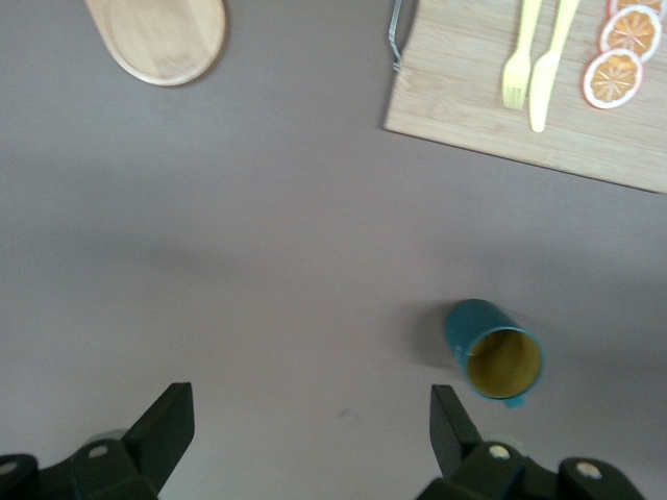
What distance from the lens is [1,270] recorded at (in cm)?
50.7

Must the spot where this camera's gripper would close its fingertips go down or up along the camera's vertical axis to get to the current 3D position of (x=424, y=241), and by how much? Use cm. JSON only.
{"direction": "up", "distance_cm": 7.8}

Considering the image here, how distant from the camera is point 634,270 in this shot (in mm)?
480

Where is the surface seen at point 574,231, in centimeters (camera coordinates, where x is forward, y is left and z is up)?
(47.4, -28.1, 2.7)

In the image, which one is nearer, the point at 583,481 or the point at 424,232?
the point at 583,481

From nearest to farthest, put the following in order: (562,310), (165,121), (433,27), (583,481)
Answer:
(583,481)
(433,27)
(165,121)
(562,310)

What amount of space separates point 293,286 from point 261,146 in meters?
0.171

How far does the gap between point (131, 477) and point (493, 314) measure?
0.419 meters

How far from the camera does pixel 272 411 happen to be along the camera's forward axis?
0.534m

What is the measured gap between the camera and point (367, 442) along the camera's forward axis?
53.8cm

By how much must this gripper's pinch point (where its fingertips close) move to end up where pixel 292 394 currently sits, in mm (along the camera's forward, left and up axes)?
(363, 48, -121)

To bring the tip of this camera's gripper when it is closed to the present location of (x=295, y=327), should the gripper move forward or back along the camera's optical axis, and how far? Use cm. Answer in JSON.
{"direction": "forward", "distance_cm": 34.5}

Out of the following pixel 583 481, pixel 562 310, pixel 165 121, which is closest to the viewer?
pixel 583 481

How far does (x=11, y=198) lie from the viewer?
488 mm

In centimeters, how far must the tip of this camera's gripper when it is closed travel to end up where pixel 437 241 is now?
35.1

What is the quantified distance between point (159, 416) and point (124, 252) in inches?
16.94

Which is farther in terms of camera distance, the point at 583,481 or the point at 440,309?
the point at 440,309

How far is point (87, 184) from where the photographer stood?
0.482 meters

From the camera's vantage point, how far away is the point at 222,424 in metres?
0.541

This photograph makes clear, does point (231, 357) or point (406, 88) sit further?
point (231, 357)

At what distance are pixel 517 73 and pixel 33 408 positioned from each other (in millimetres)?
734

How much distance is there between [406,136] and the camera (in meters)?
0.458

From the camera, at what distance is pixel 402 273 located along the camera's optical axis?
490 mm

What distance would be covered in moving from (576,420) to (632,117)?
14.81 inches

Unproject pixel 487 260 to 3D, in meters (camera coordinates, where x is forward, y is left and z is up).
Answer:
(0.484, -0.181, -0.008)

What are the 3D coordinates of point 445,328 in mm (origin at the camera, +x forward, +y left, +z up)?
(495, -133, -91)

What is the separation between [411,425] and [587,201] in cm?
35.3
